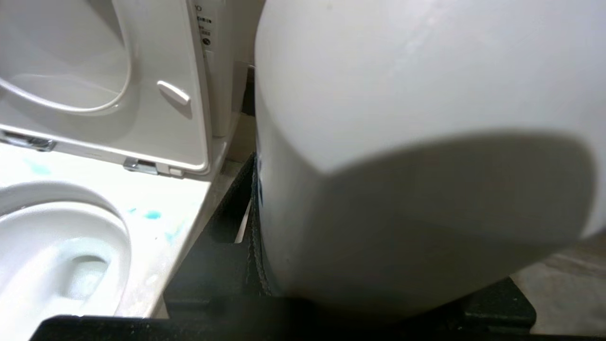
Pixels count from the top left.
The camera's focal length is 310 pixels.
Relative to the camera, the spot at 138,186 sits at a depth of 50.7 cm.
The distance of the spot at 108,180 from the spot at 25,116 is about 14.1 cm.
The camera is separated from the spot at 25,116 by 44.0 cm.
